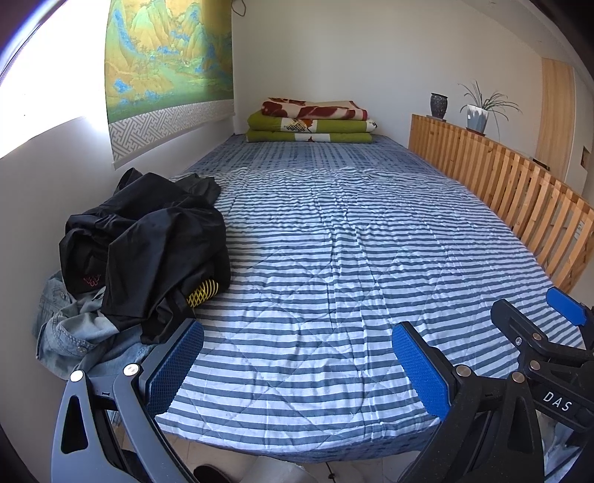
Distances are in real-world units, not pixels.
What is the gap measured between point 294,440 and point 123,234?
1.332 ft

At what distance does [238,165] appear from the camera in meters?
1.04

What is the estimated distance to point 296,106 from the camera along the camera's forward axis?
1342 millimetres

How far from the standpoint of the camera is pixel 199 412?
0.22 m

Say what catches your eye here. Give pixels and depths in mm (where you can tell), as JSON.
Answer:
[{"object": "potted plant", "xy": [477, 112]}, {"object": "striped bed", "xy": [334, 260], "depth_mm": 464}, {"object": "wooden slatted rail", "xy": [512, 193]}, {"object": "scroll painting", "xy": [167, 63]}]

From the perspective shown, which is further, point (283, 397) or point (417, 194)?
point (417, 194)

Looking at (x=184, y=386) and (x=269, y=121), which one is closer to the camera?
(x=184, y=386)

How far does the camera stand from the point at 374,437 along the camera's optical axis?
7.58 inches

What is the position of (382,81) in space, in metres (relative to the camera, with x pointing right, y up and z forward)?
(0.732, 1.466, 1.468)

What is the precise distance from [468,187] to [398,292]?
84.3 centimetres

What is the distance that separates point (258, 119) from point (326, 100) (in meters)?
0.68

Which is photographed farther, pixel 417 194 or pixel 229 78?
pixel 229 78

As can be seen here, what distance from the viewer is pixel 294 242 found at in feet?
1.68

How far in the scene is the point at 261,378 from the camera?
0.27 meters

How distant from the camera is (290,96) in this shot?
1.62 m

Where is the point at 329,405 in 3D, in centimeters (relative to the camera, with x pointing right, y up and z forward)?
(4.0, -19.6, 23.9)

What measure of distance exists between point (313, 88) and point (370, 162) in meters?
1.08

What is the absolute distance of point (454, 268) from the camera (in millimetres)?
424
